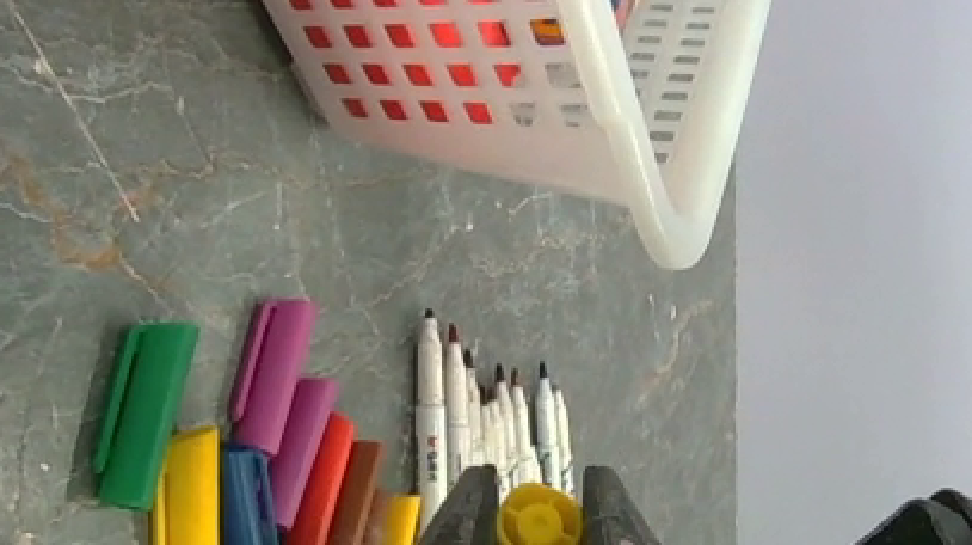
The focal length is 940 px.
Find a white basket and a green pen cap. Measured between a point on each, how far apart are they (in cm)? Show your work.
White basket: pixel (426, 63), depth ≈ 21.6 cm
Green pen cap: pixel (161, 350), depth ≈ 20.0 cm
Difference in the image plane ≈ 8.6 cm
Depth difference = 21.6 − 20.0 = 1.6 cm
Straight-line distance = √(difference in the image plane² + depth difference²) = √(8.6² + 1.6²) = 8.7 cm
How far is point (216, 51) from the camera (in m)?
0.227
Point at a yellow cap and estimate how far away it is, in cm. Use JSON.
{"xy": [536, 519], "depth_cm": 12.1}
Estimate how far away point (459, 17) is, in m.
0.201
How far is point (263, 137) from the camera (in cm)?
24.3
